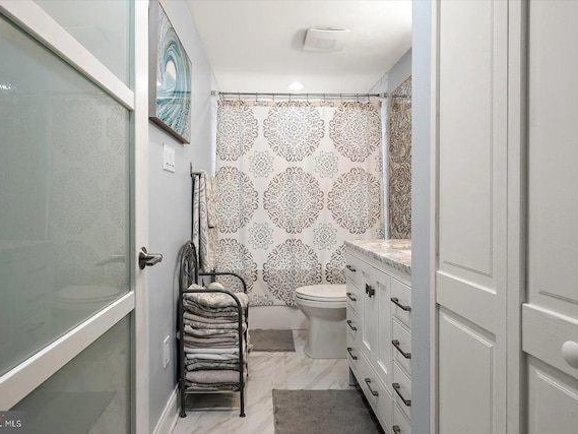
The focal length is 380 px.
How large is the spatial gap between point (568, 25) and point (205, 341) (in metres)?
1.94

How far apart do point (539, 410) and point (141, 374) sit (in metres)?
0.97

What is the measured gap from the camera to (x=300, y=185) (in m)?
3.38

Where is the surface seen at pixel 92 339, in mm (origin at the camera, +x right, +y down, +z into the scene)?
(-417, 262, 798)

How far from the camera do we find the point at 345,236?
11.2ft

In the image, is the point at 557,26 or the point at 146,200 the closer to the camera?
the point at 557,26

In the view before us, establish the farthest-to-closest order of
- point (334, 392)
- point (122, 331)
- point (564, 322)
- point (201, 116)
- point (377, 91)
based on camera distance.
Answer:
point (377, 91), point (201, 116), point (334, 392), point (122, 331), point (564, 322)

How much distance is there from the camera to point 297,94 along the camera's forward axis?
3772 millimetres

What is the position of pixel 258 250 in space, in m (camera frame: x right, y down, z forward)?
(-0.27, 0.30, 3.38)

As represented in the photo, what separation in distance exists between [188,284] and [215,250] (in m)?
0.66

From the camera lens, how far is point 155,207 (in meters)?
1.72

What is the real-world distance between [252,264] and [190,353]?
4.58 ft

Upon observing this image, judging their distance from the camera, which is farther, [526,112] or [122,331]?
[122,331]

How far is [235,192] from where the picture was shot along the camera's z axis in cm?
335

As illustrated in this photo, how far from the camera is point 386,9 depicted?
92.6 inches

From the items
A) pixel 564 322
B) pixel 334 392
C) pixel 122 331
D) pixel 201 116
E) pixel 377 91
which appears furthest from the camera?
pixel 377 91

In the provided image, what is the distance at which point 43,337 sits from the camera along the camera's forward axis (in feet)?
2.07

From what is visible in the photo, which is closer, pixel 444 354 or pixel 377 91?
pixel 444 354

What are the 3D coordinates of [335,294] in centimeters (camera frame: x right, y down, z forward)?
(35, 57, 283)

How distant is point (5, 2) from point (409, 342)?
4.70 feet

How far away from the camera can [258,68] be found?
329cm

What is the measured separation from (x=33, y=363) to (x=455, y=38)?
1.17m

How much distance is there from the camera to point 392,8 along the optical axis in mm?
2343
